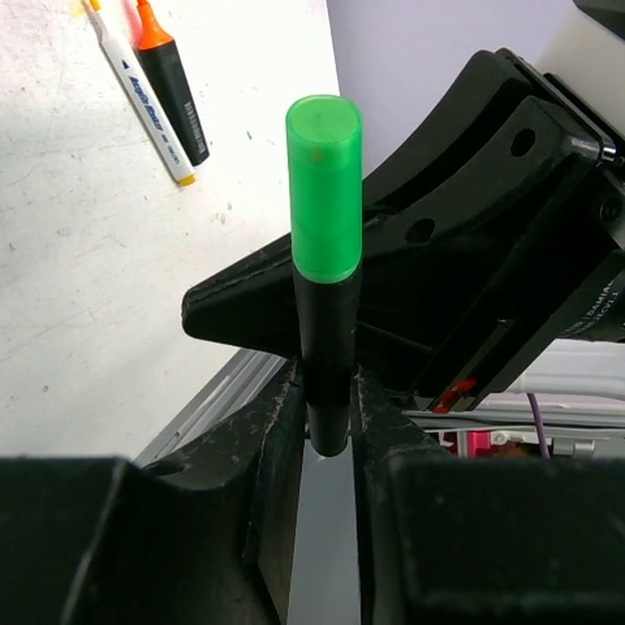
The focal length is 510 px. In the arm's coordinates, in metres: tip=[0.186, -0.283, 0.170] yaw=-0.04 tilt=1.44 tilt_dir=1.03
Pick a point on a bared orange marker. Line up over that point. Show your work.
Bared orange marker: at (158, 55)
Going straight down, the gripper lands: left of the picture
Offset right in the picture ≈ 0.080 m
Offset up in the picture ≈ 0.192 m
Picture right, in the arm's axes = (cos(yaw), sin(yaw)) = (cos(-0.04), sin(-0.04)) = (0.999, -0.040)
Picture up, in the arm's axes = (-sin(yaw), cos(yaw)) = (0.040, 0.999)
Move = offset right * picture right + offset up * picture up = 0.080 * (0.999, -0.040) + 0.192 * (0.040, 0.999) = (0.088, 0.189) m
Target = tip + move = (0.186, -0.283) + (0.088, 0.189) = (0.274, -0.094) m
Length of the move = sqrt(0.088^2 + 0.189^2) = 0.208 m
Lined up to begin with (within 0.02 m)? 0.208 >= 0.02, so no
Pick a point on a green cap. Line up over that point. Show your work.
Green cap: at (323, 123)
Going straight down, the gripper lands: left of the picture
Offset right in the picture ≈ -0.069 m, after correcting for the viewing angle (in raw pixels, the point is right of the landing spot)
Offset up in the picture ≈ 0.038 m
Picture right, in the arm's axes = (cos(yaw), sin(yaw)) = (cos(-0.04), sin(-0.04)) = (0.999, -0.040)
Picture up, in the arm's axes = (-sin(yaw), cos(yaw)) = (0.040, 0.999)
Move = offset right * picture right + offset up * picture up = -0.069 * (0.999, -0.040) + 0.038 * (0.040, 0.999) = (-0.067, 0.041) m
Target = tip + move = (0.186, -0.283) + (-0.067, 0.041) = (0.119, -0.242) m
Length of the move = sqrt((-0.067)^2 + 0.041^2) = 0.079 m
Lined up to begin with (within 0.02 m)? 0.079 >= 0.02, so no
